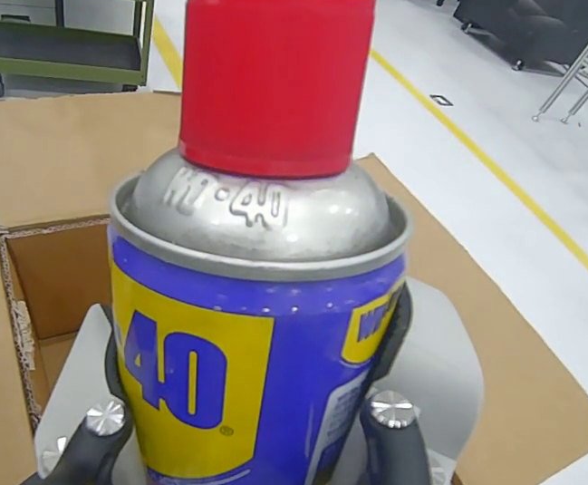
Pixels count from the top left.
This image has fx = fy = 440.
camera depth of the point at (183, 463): 0.09 m.
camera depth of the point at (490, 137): 2.53 m.
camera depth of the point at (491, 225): 1.94 m.
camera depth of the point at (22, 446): 0.20 m.
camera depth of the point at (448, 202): 1.95 m.
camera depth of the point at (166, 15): 2.36 m.
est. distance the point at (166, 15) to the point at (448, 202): 1.71 m.
